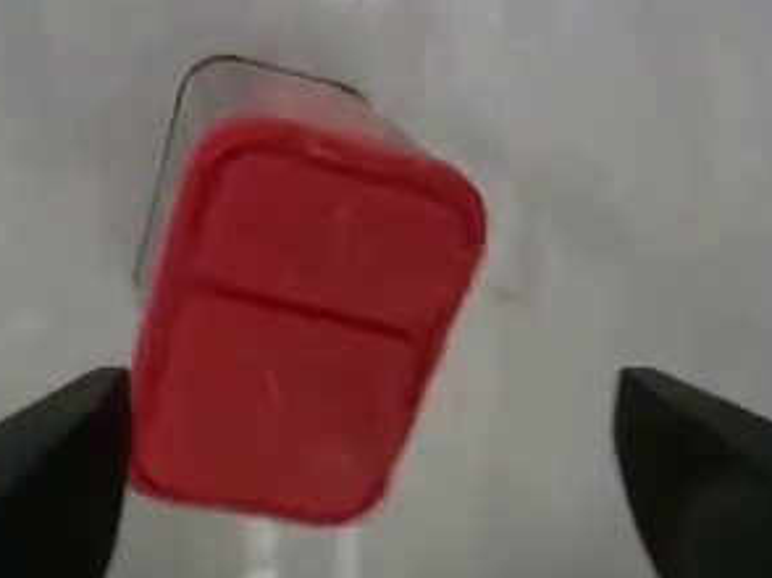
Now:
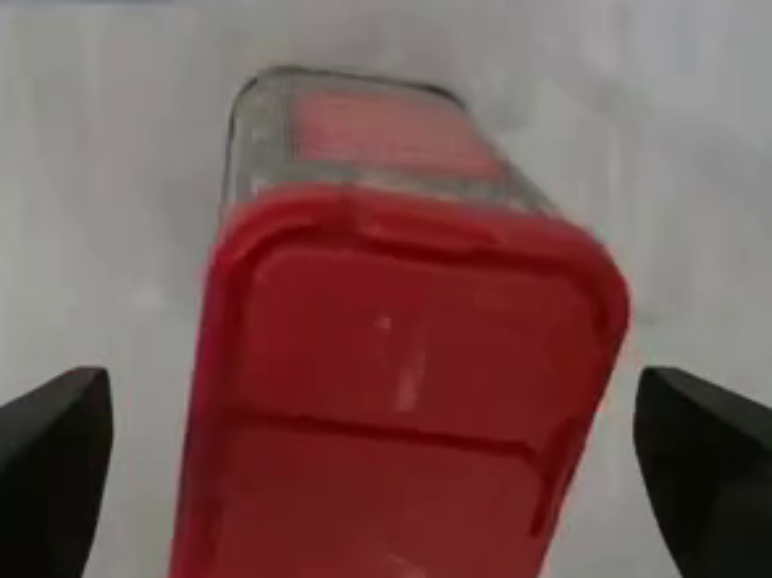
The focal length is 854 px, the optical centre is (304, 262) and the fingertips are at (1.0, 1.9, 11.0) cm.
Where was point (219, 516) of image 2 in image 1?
[166, 371]
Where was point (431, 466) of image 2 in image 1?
[336, 336]
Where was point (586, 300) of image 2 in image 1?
[458, 223]
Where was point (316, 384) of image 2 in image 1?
[258, 264]
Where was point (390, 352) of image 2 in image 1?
[312, 243]
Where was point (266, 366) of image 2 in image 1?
[221, 246]
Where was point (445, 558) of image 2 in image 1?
[336, 419]
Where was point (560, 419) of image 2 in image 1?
[432, 314]
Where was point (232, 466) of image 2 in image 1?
[183, 328]
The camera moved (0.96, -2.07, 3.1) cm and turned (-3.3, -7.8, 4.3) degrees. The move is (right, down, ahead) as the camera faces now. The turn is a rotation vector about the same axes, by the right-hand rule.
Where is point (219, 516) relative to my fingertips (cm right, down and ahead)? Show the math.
Same point in image 1: (166, 371)
Lens distortion: small
With the camera's turn undone = (166, 371) rotated by (3.3, 7.8, -4.3) degrees = (290, 326)
Parallax in y = 326 - 516 = -190 px
Pixels from centre = 326 - 262 = 64 px
Depth = (focal length * move down - pixels from centre * move ahead) / parallax = (854 * (-2.07) - 64 * 3.1) / (-190) = (-1767.78 - 198.4) / (-190) = -1966.18 / (-190) = 10.3 cm
Right of the camera = (x - centre x) * depth / focal length = (219 - 304) * 10.3 / 854 = -1.0 cm
Down from the camera = (y - centre y) * depth / focal length = (516 - 262) * 10.3 / 854 = 3.1 cm
Offset = (right, down, depth) - fingertips = (-1.0, 3.1, 10.3) - (1.0, 1.9, 11.0) = (-2.0, 1.2, -0.7) cm
Between the fingers? maybe
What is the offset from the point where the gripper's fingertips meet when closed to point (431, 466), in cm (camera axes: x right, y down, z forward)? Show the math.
Same point in image 1: (336, 336)
Lens distortion: small
With the camera's turn undone = (336, 336) rotated by (3.3, 7.8, -4.3) degrees = (457, 280)
Parallax in y = 280 - 466 = -186 px
Pixels from centre = 280 - 262 = 18 px
Depth = (focal length * move down - pixels from centre * move ahead) / parallax = (854 * (-2.07) - 18 * 3.1) / (-186) = (-1767.78 - 55.8) / (-186) = -1823.58 / (-186) = 9.8 cm
Right of the camera = (x - centre x) * depth / focal length = (431 - 304) * 9.8 / 854 = 1.5 cm
Down from the camera = (y - centre y) * depth / focal length = (466 - 262) * 9.8 / 854 = 2.3 cm
Offset = (right, down, depth) - fingertips = (1.5, 2.3, 9.8) - (1.0, 1.9, 11.0) = (0.5, 0.4, -1.2) cm
Between the fingers? yes
